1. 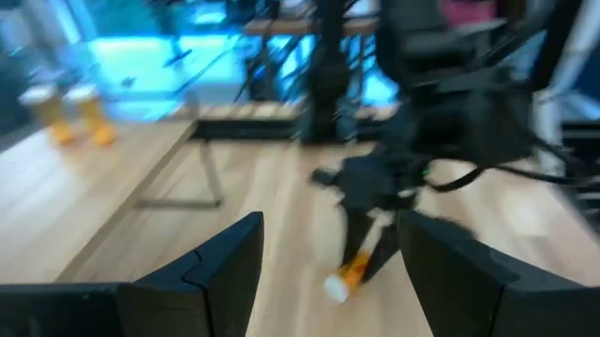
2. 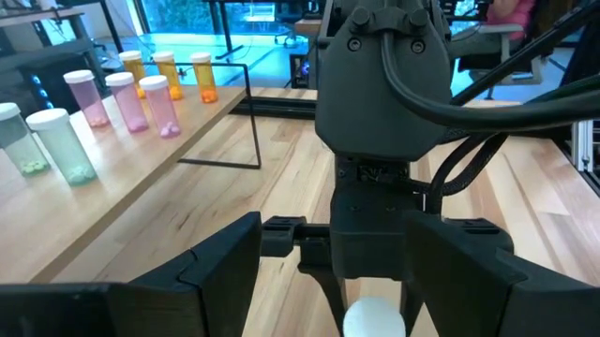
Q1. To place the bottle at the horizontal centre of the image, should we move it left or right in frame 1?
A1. right

